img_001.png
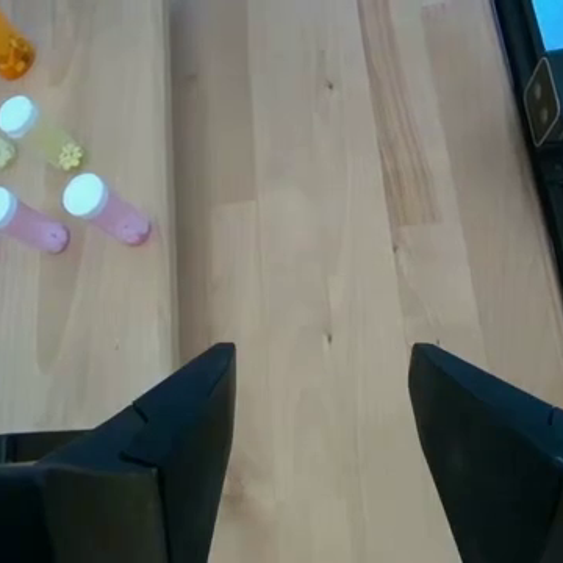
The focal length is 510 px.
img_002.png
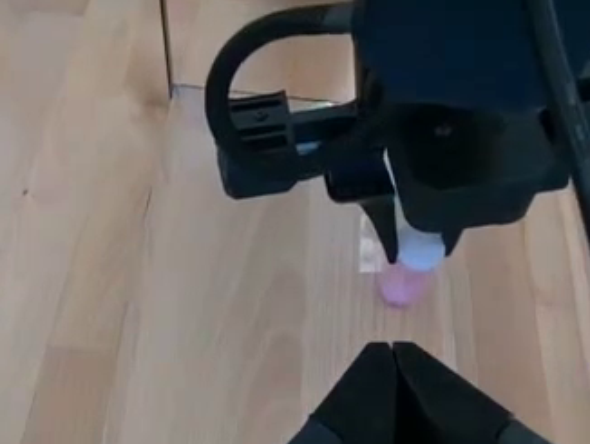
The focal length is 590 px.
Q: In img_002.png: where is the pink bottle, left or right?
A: right
